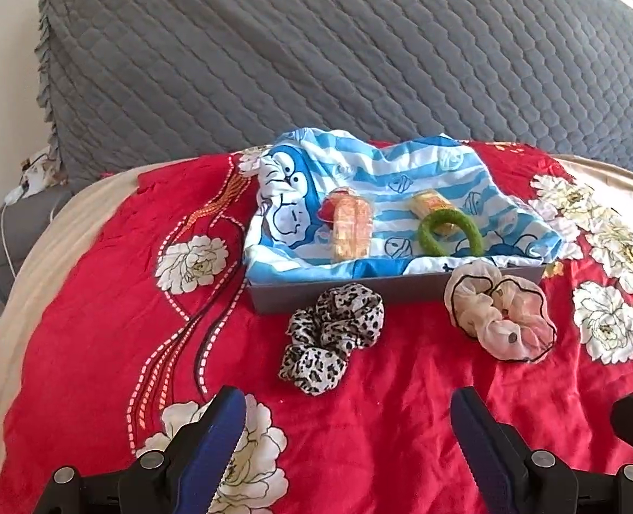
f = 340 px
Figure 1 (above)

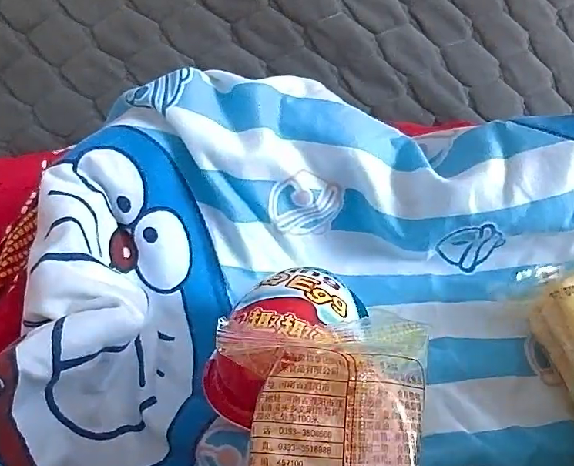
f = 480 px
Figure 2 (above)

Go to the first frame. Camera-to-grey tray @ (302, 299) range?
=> 30.5 cm.
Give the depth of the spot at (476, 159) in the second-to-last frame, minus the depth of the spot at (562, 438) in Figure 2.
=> 28.8 cm.
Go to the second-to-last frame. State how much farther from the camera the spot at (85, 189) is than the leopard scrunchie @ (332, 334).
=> 34.1 cm.
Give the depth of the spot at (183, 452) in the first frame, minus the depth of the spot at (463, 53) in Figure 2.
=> -36.3 cm.
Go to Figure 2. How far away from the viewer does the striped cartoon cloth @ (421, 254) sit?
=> 21.5 cm.
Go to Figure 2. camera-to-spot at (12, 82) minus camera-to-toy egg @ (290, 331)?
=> 27.2 cm.
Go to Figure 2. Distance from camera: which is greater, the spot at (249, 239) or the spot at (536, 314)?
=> The spot at (249, 239).
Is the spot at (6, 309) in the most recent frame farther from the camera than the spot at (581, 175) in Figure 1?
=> No.
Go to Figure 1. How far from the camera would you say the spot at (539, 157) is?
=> 53.0 cm.
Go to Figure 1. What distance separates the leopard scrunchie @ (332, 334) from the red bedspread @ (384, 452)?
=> 9.9 cm.
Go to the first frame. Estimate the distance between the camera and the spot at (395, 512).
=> 16.8 cm.
